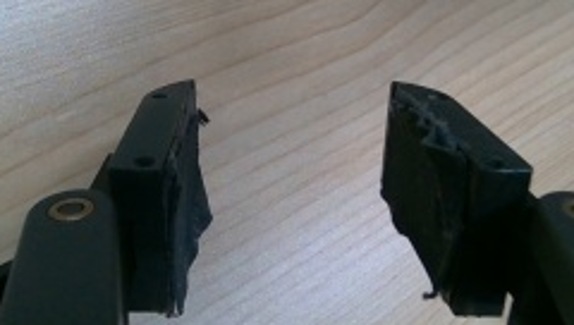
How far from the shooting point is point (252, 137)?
14.3 centimetres

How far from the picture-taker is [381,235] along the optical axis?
0.547 feet

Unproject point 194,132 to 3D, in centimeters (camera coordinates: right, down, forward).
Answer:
(-1.9, -0.6, 10.4)

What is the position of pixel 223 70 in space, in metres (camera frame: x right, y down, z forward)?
(-0.017, -0.025, 0.137)

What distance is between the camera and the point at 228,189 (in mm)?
140

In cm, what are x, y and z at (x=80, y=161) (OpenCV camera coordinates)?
(-4.9, 0.0, 12.0)

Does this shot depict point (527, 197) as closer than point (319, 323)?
Yes

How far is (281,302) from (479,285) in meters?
0.08

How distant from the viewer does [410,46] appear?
0.17 m

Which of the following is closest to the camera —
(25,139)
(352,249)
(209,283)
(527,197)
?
(527,197)

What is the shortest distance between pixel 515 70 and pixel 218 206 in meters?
0.12

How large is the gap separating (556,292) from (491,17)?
0.14 meters

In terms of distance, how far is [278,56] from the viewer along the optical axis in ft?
0.48

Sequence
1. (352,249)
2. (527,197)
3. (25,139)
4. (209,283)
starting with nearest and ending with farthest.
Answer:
(527,197), (25,139), (209,283), (352,249)

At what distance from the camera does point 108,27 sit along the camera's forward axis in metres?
0.12

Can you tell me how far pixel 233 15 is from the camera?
0.14m

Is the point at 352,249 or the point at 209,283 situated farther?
the point at 352,249

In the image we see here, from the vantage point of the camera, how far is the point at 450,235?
8.2 centimetres

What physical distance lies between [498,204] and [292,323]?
0.09 meters

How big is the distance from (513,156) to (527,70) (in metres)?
0.14

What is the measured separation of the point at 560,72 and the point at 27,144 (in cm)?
19.2

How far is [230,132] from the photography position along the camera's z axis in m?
0.14

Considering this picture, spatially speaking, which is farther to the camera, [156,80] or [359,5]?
[359,5]
